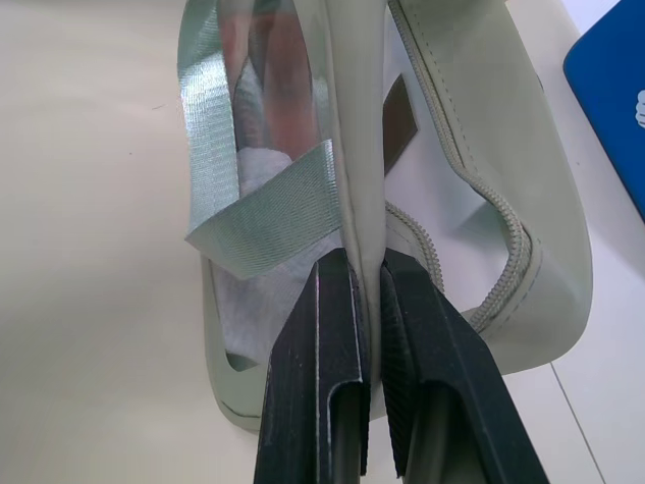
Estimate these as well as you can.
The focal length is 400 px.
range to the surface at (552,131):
4.9 inches
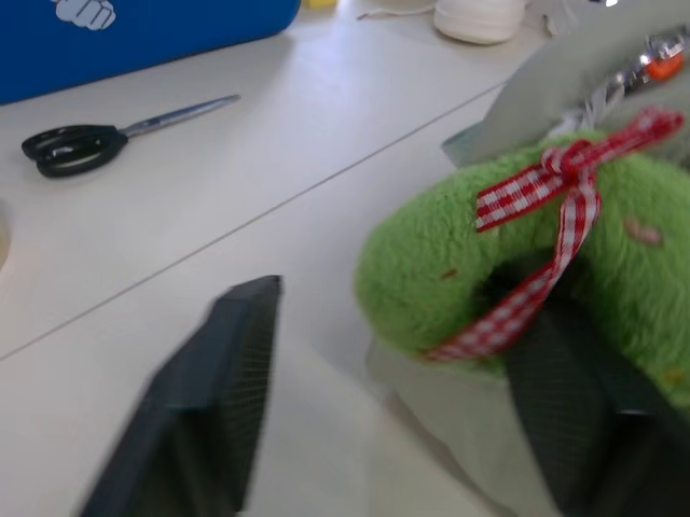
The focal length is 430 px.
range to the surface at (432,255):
3.2 inches
